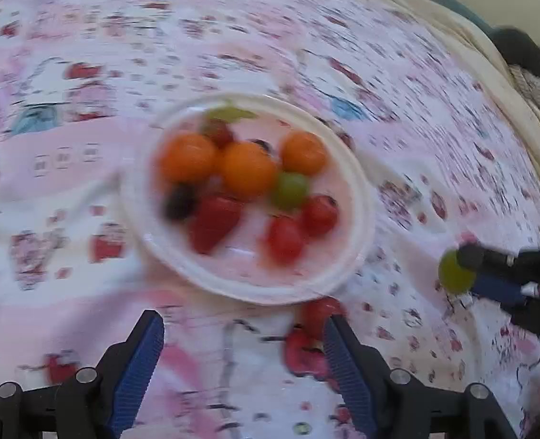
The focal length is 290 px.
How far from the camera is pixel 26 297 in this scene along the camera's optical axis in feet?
0.430

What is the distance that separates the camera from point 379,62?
0.422 metres

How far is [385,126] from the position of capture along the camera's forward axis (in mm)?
316

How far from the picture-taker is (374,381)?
0.234 feet

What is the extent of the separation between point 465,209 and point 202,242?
0.292 metres

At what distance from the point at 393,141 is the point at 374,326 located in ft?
0.684

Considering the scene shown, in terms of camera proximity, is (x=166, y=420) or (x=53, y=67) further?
(x=53, y=67)

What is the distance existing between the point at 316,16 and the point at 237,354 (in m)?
0.551

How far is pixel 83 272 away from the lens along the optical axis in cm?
15.4

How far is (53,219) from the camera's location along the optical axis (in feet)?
0.544

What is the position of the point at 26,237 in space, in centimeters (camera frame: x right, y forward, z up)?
(-17.0, 15.4, -0.9)

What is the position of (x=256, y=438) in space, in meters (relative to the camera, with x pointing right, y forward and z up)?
(-0.005, 0.132, -0.123)

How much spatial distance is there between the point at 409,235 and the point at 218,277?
0.184 meters

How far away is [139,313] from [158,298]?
0.015m

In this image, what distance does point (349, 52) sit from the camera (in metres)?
0.405

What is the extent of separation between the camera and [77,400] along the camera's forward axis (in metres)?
0.053

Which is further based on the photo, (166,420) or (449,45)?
(449,45)

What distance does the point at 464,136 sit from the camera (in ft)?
1.263

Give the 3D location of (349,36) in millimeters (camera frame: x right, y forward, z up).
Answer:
(150, 442, 329)

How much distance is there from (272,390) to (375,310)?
0.336ft

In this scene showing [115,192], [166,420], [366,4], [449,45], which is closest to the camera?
[166,420]

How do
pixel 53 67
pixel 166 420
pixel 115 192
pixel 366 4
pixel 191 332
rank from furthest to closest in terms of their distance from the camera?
pixel 366 4
pixel 53 67
pixel 115 192
pixel 191 332
pixel 166 420

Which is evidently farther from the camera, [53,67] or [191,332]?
[53,67]
